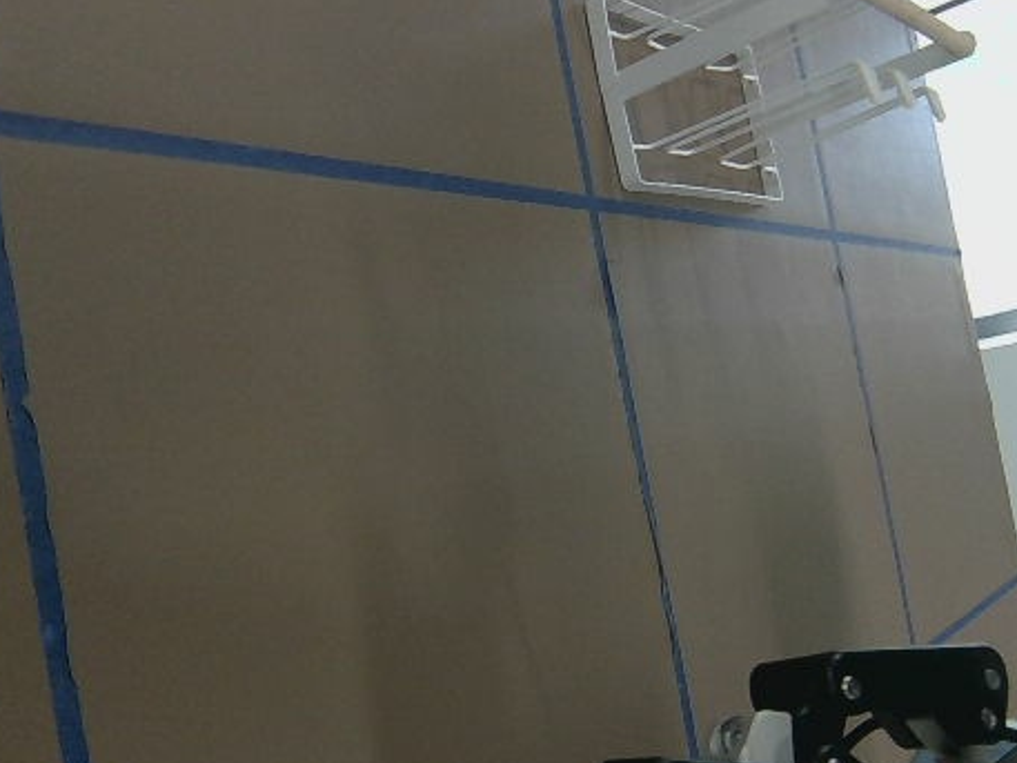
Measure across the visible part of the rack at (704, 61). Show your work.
Real size: about 20.8 cm
Opposite edges: (608, 125), (923, 9)
Size in pixels = sqrt((923 - 608)^2 + (125 - 9)^2) = 336 px
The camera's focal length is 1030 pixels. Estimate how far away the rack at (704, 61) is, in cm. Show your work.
Distance from the camera = focal length * real size / size in pixels = 1030 * 20.8 / 336 = 63.8 cm
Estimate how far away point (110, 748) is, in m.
0.370
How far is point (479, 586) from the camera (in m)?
0.530
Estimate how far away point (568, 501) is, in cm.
59.8
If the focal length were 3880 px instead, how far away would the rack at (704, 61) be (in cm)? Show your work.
Distance from the camera = focal length * real size / size in pixels = 3880 * 20.8 / 336 = 240.2 cm
